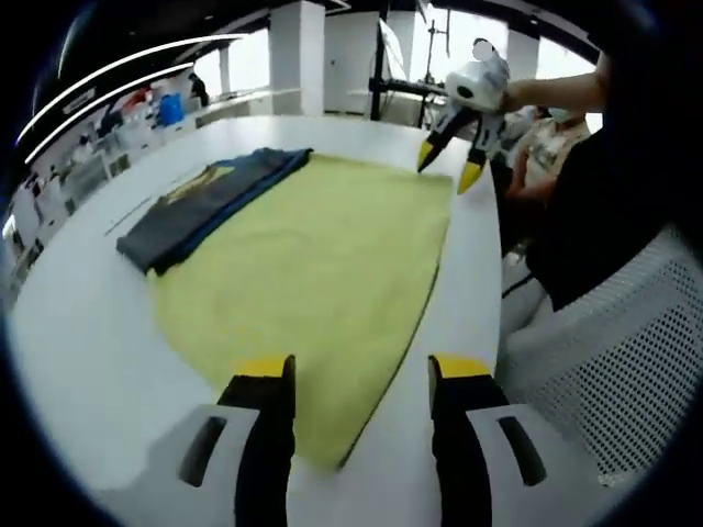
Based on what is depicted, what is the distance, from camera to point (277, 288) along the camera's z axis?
0.578ft

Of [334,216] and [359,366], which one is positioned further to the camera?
[334,216]

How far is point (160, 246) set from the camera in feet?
0.632

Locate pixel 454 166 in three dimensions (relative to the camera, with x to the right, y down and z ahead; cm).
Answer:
(17.3, -17.4, 38.4)

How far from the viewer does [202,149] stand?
473 mm

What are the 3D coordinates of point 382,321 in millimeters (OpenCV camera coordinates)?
(15, 43, 159)

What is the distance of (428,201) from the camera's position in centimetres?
27.8

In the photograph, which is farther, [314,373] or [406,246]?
[406,246]

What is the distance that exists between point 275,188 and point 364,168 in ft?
0.446

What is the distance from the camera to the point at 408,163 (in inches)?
14.62

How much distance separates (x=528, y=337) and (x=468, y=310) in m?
0.059

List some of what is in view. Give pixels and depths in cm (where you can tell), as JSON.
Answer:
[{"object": "yellow template sheet", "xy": [319, 242], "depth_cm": 21.7}, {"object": "mesh chair", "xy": [615, 362]}, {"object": "white table", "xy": [77, 318]}]

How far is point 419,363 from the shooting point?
5.42 inches

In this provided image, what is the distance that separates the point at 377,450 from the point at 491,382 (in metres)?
0.074

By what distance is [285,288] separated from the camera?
0.579 ft

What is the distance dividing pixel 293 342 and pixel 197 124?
2.905m

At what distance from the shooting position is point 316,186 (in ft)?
0.962

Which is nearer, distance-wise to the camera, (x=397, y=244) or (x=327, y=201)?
(x=397, y=244)
